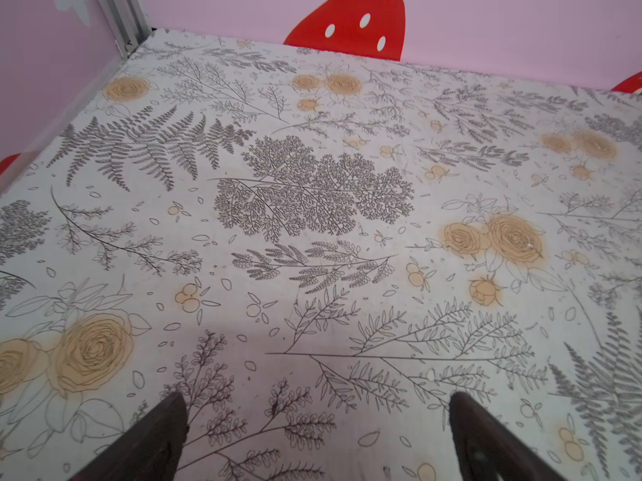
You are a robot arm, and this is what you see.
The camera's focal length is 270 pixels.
pixel [182, 461] camera distance ... 12.2 centimeters.
depth to pixel [89, 328] ... 15.1 centimeters.
dist pixel [122, 261] to pixel [156, 327] ... 5.2 centimeters.
farther from viewpoint pixel [122, 261] vs pixel [539, 426] ... Pixel [122, 261].
